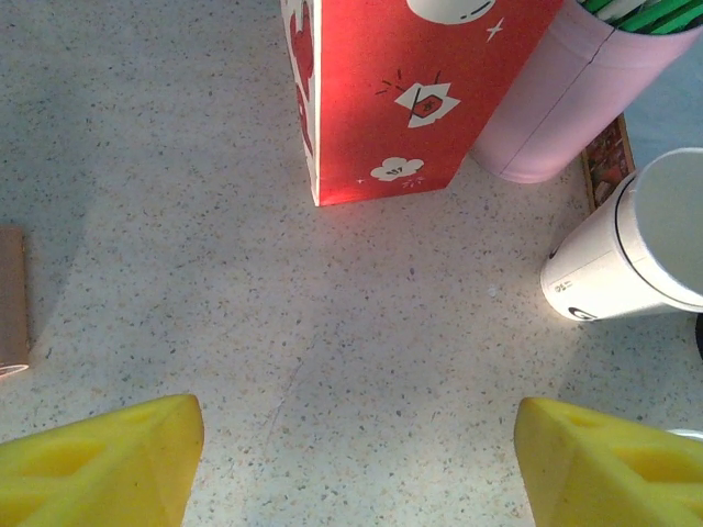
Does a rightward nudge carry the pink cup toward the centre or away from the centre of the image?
Away from the centre.
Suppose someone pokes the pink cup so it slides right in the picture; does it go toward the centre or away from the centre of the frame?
Away from the centre.
